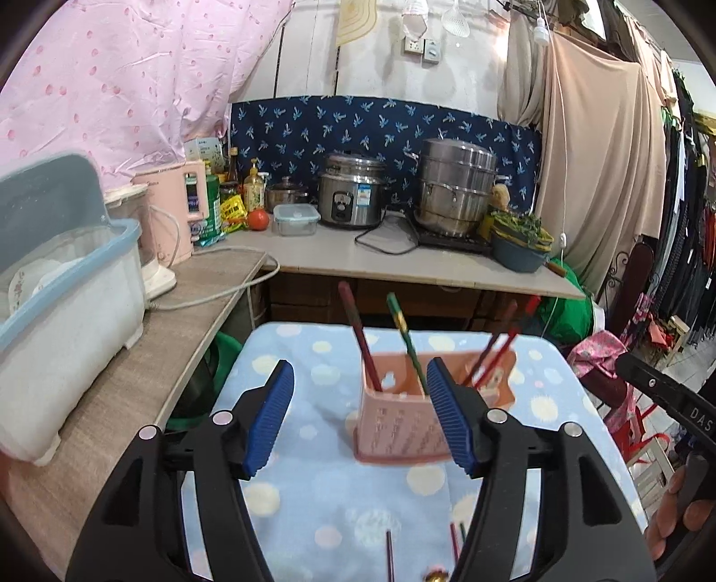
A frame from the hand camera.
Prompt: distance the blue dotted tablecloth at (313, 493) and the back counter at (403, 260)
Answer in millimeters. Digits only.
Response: 645

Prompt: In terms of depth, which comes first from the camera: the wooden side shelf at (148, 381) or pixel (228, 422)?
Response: pixel (228, 422)

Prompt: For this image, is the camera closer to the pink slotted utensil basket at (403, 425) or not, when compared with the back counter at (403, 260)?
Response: yes

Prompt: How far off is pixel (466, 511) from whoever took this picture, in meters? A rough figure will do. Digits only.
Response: 0.23

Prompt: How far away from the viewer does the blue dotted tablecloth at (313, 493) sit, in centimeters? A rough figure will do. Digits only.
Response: 26

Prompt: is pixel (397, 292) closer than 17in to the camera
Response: no

